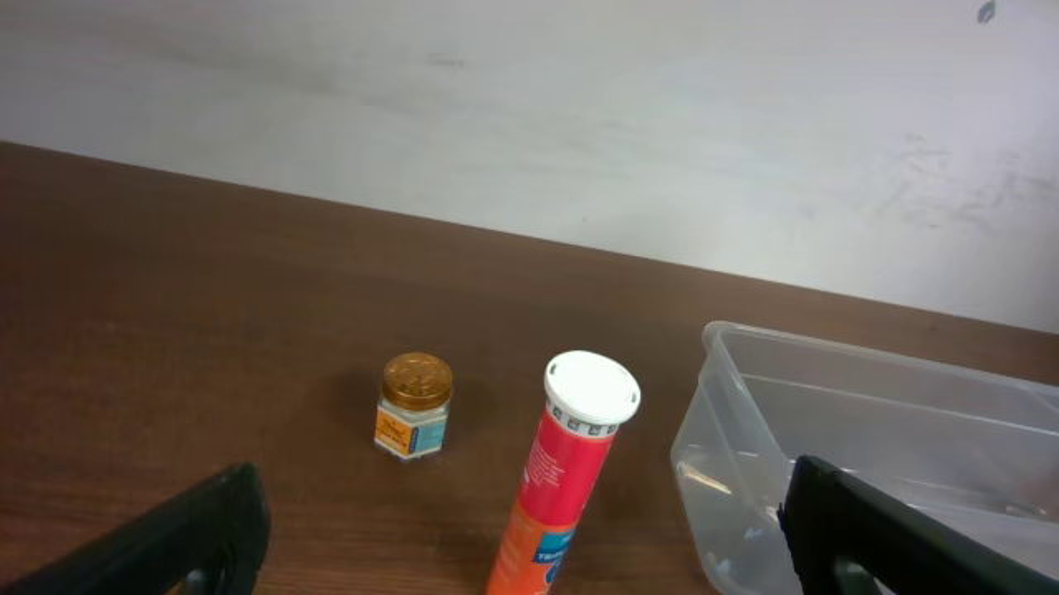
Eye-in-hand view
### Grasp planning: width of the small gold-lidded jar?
4 centimetres

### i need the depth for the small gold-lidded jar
30 centimetres

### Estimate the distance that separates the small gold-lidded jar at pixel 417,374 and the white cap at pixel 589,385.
15 centimetres

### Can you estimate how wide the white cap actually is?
3 centimetres

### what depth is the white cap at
18 centimetres

